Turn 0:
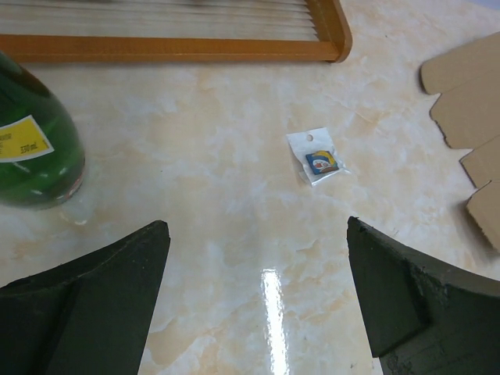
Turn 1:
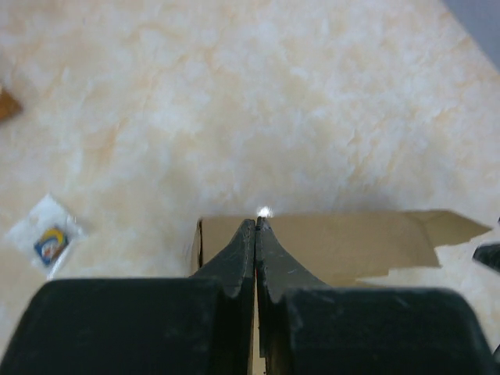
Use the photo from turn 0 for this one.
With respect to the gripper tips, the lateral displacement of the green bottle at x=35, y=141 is 10 centimeters left.
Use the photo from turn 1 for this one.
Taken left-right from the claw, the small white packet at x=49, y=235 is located 18 centimeters left.
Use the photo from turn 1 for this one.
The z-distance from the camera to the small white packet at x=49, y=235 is 27 centimeters.
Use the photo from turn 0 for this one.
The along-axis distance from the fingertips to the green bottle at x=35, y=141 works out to 3 centimeters.
